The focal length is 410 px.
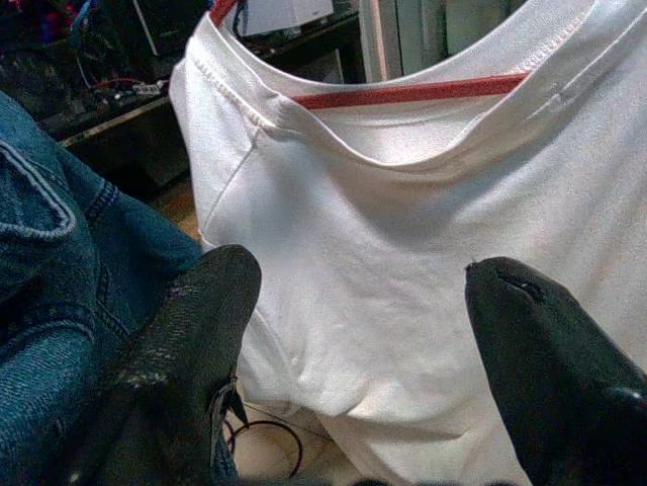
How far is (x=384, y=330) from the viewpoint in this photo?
1.039 ft

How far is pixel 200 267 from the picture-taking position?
0.086 metres

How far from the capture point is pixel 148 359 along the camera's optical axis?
6.0 cm

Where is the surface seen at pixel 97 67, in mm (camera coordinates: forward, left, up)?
(707, 397, 301)

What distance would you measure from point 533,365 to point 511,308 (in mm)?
12

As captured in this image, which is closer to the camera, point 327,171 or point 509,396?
point 509,396

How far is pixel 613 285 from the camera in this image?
0.217 m

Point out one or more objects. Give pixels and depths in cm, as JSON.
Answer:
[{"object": "shirt", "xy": [404, 233], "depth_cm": 25.4}]

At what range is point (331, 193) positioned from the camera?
0.859 feet

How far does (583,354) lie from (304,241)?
24.2 centimetres

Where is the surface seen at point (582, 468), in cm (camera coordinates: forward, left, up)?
(6.3, -3.9, -3.5)

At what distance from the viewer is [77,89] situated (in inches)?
29.47

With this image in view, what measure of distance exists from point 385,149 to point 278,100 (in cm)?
6.8

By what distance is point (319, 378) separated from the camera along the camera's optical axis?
1.178 ft

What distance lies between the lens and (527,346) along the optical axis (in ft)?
0.243

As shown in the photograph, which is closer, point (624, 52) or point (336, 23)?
point (624, 52)

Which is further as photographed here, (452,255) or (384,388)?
(384,388)
